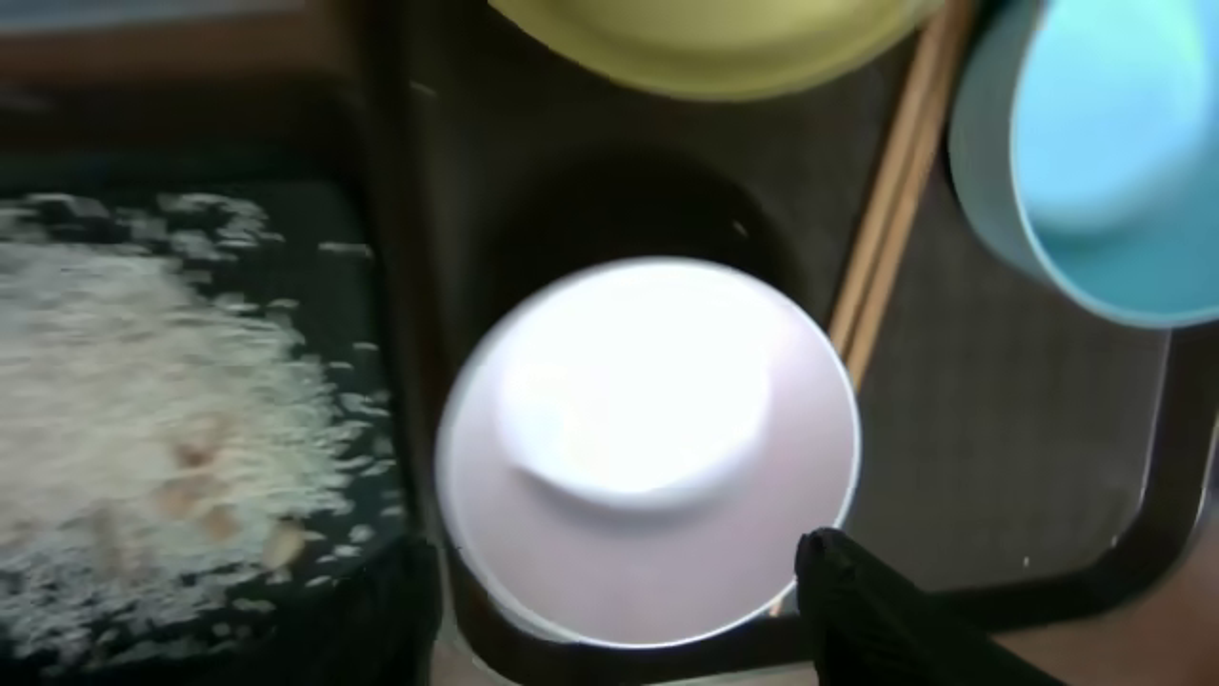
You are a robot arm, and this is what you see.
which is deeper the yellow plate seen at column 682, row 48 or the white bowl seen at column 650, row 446 The white bowl
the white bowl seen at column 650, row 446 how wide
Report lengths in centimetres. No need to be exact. Approx. 12cm
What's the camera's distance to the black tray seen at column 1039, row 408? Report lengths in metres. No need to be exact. Approx. 0.24m
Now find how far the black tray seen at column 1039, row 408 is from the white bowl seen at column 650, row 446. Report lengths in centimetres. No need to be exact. Approx. 15cm
